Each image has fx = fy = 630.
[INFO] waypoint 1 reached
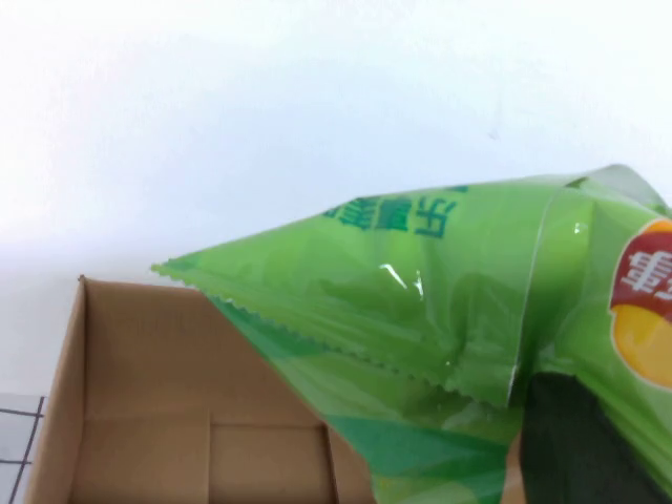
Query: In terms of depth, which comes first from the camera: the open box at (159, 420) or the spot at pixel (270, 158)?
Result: spot at pixel (270, 158)
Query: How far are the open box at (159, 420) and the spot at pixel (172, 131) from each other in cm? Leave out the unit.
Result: 24.6
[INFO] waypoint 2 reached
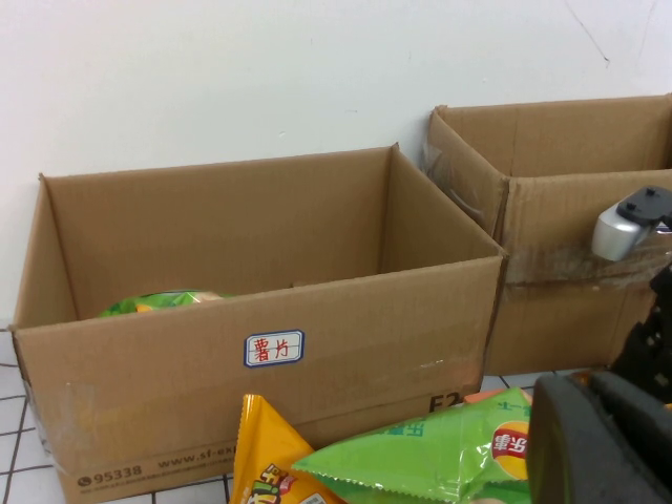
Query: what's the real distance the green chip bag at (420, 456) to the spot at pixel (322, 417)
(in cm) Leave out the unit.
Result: 14.2
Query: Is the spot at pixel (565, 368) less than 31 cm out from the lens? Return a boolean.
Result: False
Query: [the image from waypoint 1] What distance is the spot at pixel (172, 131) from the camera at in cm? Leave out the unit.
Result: 40.9
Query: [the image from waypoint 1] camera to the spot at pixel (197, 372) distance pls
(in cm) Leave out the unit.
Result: 50.5
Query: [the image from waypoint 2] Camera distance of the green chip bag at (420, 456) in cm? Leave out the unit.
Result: 31.8
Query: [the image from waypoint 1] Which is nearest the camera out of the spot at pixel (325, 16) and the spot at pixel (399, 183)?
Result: spot at pixel (325, 16)
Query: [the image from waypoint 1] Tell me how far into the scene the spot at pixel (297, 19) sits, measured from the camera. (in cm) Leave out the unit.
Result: 37.5
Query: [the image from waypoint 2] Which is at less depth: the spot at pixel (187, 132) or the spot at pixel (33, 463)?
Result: spot at pixel (33, 463)
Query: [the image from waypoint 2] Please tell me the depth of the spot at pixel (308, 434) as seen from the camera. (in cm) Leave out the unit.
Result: 45.4
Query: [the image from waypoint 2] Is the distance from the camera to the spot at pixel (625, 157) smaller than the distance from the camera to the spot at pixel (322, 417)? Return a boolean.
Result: False
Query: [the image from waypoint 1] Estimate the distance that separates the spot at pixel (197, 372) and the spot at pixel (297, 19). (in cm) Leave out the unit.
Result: 27.9
